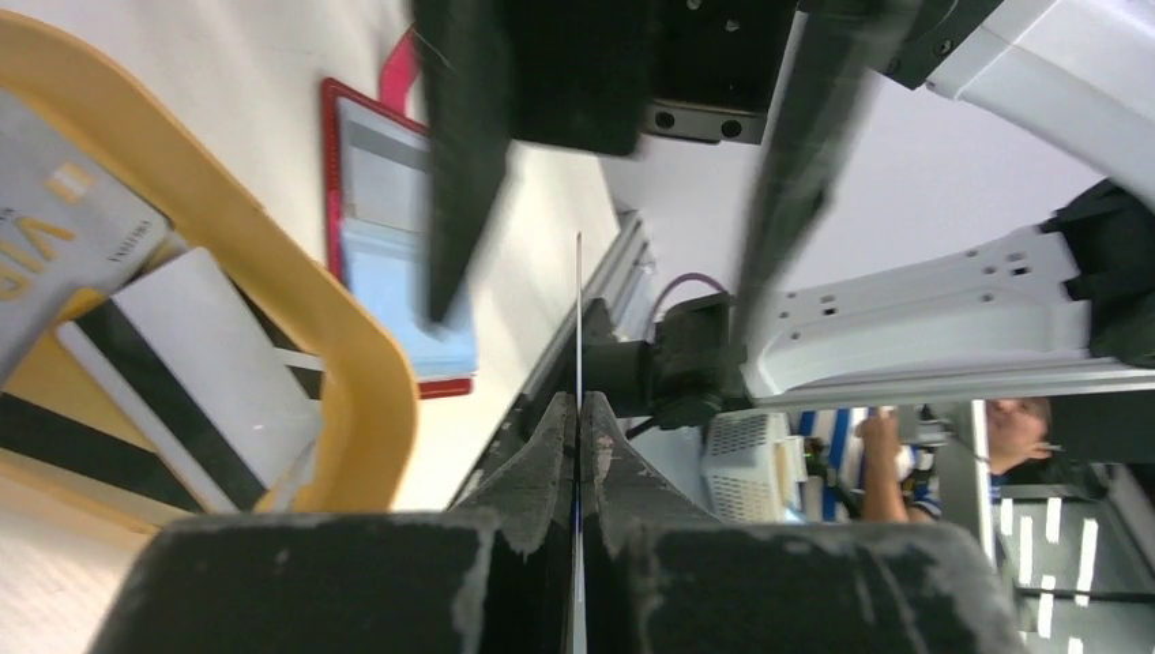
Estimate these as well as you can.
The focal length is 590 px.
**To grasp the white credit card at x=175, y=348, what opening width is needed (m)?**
0.053 m

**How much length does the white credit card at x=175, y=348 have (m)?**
0.091 m

